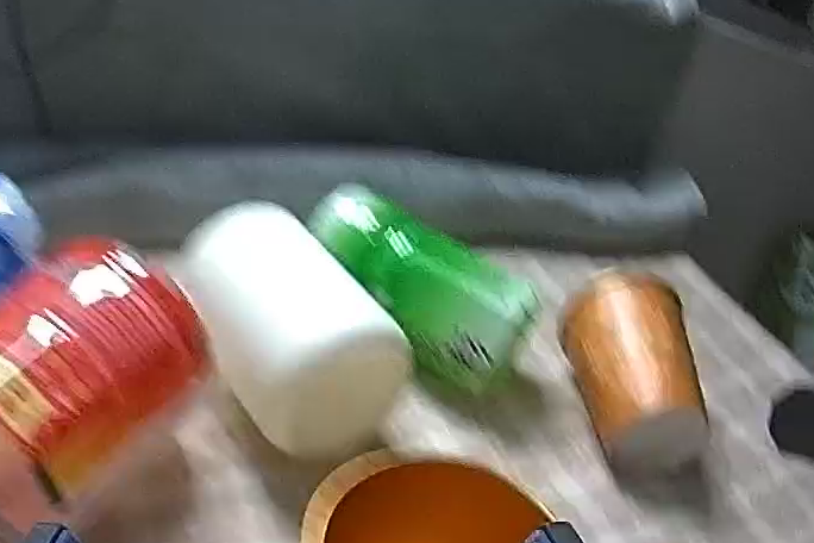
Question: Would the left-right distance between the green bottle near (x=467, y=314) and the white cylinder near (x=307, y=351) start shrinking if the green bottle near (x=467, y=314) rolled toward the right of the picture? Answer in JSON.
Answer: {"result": "no"}

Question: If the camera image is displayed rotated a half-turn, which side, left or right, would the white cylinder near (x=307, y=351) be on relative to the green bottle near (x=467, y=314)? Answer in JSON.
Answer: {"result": "right"}

